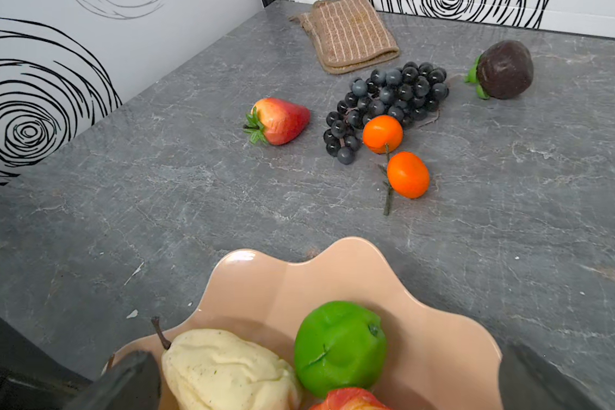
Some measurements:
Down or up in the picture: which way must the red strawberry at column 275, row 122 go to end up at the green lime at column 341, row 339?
Down.
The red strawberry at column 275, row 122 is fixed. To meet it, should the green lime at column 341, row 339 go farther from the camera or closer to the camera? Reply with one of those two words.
Farther.
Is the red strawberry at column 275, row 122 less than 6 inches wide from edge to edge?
Yes.
